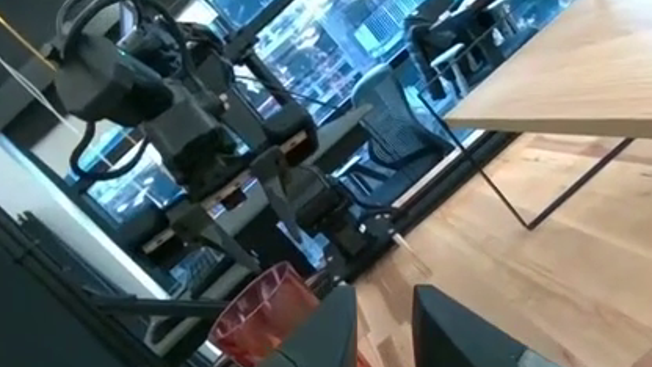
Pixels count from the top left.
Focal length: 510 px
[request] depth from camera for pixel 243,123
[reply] Approximately 43.7 centimeters.
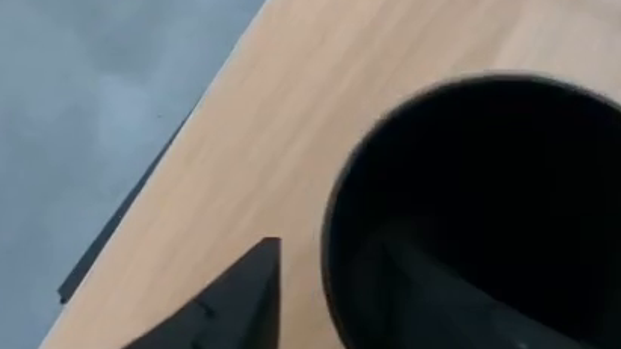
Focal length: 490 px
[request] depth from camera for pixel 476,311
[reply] Approximately 7.1 centimeters.
